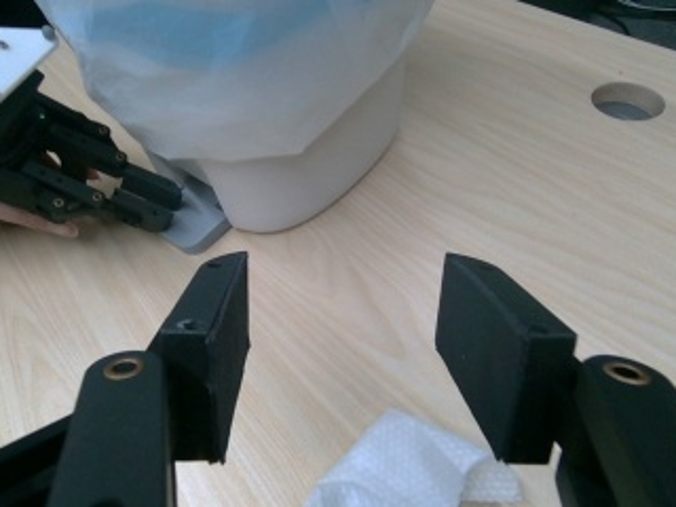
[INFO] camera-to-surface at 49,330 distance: 27.9 cm.
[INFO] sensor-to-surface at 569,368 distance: 7.3 cm.
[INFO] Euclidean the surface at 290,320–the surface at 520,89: 27.5 cm.
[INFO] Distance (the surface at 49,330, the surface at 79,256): 5.9 cm.
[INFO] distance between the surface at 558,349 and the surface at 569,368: 0.4 cm.
